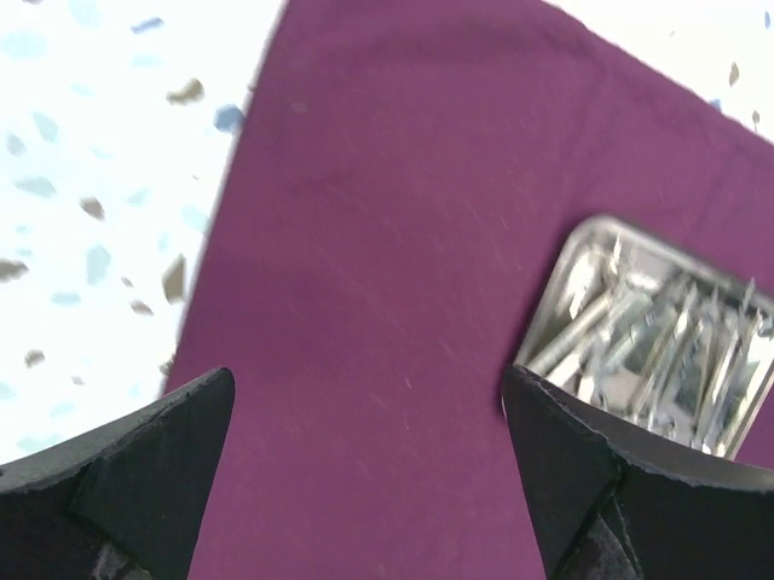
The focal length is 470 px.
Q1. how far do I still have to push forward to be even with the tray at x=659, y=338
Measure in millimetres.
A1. 131 mm from the fingertips.

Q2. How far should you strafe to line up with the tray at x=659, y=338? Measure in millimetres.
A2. Roughly 212 mm right.

